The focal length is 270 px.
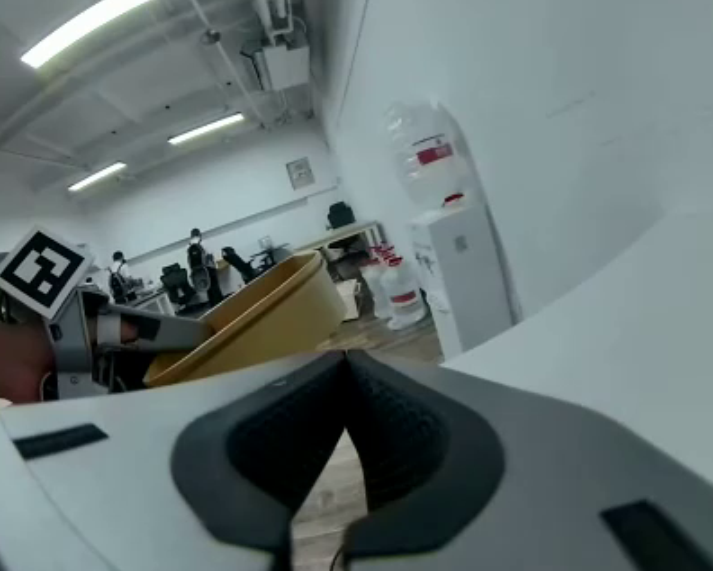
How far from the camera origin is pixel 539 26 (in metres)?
0.434

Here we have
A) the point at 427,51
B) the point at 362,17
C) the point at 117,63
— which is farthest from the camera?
the point at 117,63

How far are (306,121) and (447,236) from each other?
16.795ft

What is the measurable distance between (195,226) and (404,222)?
4.642 meters

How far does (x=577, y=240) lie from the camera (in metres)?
0.724

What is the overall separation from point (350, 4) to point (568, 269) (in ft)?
7.175

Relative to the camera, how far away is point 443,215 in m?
1.133

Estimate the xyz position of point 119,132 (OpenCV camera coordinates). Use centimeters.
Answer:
(-435.5, -249.3, 341.0)

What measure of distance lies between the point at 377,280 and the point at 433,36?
73.58 inches

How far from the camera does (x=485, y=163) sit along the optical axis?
998 millimetres

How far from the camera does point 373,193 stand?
3087mm

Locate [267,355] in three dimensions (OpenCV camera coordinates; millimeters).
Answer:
(-59, 49, 182)

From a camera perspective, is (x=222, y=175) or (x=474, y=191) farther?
(x=222, y=175)

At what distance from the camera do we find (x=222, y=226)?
16.848 ft

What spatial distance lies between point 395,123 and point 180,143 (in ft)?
17.728

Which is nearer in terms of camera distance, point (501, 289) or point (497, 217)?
point (497, 217)

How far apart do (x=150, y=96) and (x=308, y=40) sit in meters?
2.643

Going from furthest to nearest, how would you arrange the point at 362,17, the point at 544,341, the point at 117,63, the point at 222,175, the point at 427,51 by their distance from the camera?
the point at 222,175
the point at 117,63
the point at 362,17
the point at 427,51
the point at 544,341

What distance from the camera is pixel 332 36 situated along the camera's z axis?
2026mm

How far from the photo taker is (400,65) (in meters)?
1.218

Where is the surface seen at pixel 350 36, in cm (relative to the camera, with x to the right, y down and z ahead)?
(-3.4, -200.5, 163.2)

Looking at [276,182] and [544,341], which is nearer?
[544,341]

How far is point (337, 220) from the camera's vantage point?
5.494 metres
